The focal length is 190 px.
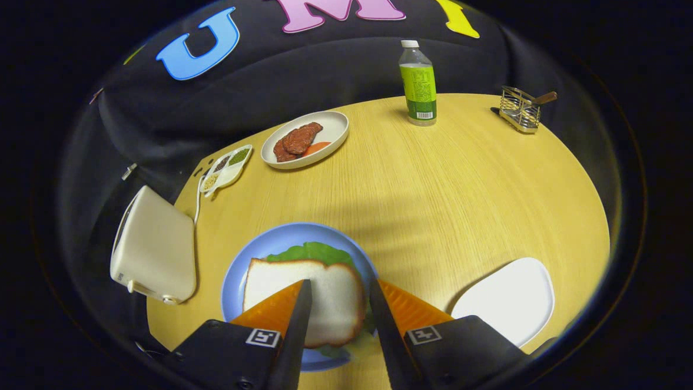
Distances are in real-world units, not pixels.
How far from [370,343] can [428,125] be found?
0.413 metres

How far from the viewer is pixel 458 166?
259mm

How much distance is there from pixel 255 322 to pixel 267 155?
0.391m

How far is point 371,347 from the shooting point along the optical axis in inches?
4.75

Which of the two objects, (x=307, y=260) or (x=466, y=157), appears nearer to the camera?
(x=307, y=260)

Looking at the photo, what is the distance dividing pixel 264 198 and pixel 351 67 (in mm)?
473

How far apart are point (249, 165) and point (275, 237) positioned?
28.8cm

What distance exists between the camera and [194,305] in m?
0.196

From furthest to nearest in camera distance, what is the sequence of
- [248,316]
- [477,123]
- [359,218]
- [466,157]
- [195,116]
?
1. [195,116]
2. [477,123]
3. [466,157]
4. [359,218]
5. [248,316]

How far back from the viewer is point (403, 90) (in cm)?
50.4

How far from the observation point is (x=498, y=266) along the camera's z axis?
0.149m

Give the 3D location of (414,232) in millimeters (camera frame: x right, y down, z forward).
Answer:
(79, 49, 209)

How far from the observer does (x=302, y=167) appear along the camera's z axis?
0.355 metres

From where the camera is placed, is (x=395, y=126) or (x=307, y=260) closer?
(x=307, y=260)

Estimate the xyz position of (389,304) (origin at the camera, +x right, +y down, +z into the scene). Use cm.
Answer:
(2.9, 8.0, 10.4)

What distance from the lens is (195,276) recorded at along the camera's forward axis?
0.224 m

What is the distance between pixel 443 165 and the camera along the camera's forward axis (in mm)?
267

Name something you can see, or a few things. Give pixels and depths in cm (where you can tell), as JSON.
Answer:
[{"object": "small divided seasoning tray", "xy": [227, 169], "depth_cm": 42.9}, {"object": "blue plate", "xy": [289, 237], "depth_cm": 22.6}, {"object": "green-labelled bottle", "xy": [418, 83], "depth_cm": 27.5}, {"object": "wooden table", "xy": [460, 195], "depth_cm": 22.5}, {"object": "cream toaster", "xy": [153, 248]}, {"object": "wire rack", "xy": [522, 110]}]
